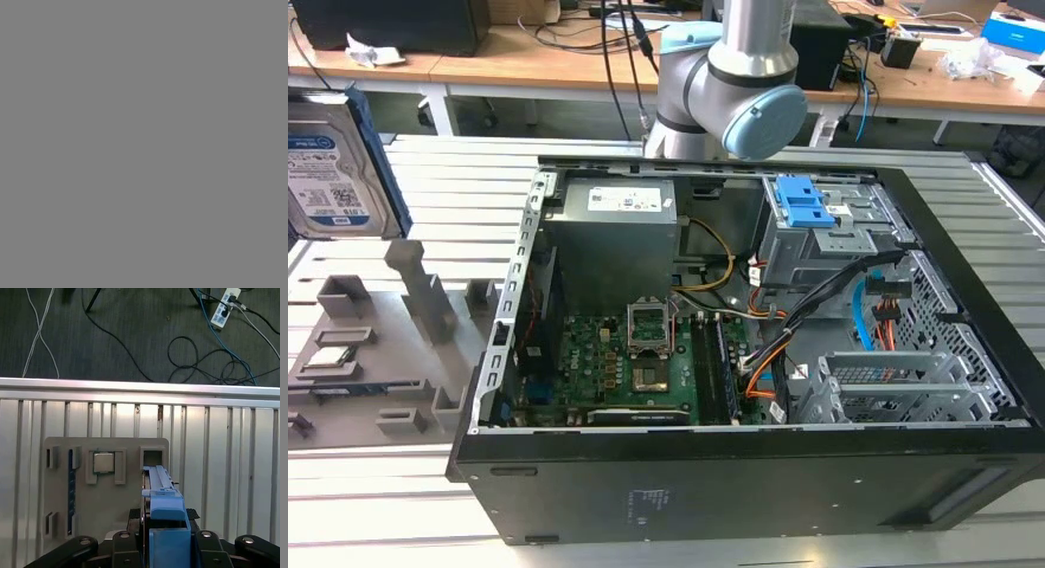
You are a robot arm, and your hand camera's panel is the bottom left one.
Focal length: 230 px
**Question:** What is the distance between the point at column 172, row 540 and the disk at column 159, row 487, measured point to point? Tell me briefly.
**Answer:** Around 4.7 centimeters, point to point.

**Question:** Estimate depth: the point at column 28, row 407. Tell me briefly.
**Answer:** Around 40.0 centimeters.

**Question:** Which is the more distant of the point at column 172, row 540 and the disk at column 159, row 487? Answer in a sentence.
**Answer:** The farther one is the disk at column 159, row 487.

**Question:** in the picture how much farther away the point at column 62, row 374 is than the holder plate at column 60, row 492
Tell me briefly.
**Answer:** Around 87.3 centimeters deeper.

